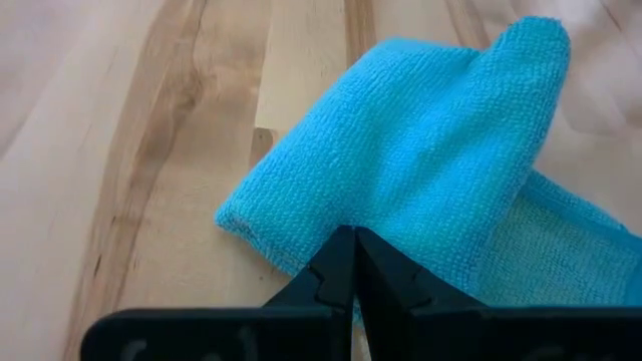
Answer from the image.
camera to the surface at [332, 256] distance pls
In centimetres, please. Just the number. Answer: 8.1
What's the depth of the surface at [330, 263] in this frame? In centimetres, please. Just the number. Answer: 7.6
How far is the surface at [455, 240] from me, looking through this camera? In centimetres, please. Just the number. Answer: 9.7
Quick one: depth of the surface at [250, 220]? In centimetres, please. Just the number. Answer: 10.0
